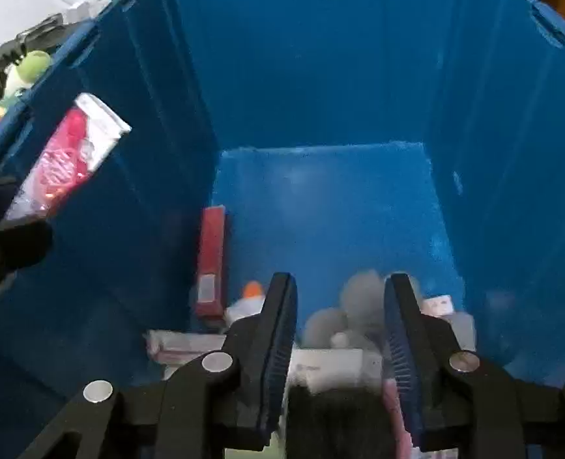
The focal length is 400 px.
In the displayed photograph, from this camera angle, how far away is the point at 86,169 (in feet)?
0.433

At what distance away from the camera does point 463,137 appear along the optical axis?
1.390ft

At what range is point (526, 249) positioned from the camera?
289mm

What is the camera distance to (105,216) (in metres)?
0.315

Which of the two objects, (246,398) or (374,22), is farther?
(374,22)

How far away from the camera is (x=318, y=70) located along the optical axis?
506 millimetres

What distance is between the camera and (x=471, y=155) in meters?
0.404

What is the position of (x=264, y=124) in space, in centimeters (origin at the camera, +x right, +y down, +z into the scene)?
(-2.9, -15.3, 57.9)

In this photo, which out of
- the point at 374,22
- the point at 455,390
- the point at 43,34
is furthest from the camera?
the point at 43,34

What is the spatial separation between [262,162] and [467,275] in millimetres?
334

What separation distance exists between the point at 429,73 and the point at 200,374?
0.525m

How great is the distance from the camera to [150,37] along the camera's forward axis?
0.389m

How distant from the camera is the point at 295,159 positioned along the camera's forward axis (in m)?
0.593

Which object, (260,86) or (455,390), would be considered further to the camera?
(260,86)

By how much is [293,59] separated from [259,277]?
0.283 m

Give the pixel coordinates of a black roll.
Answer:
(339,452)

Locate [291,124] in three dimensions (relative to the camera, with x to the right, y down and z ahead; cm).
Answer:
(1.2, -15.3, 57.6)

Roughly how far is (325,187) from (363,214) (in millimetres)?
70
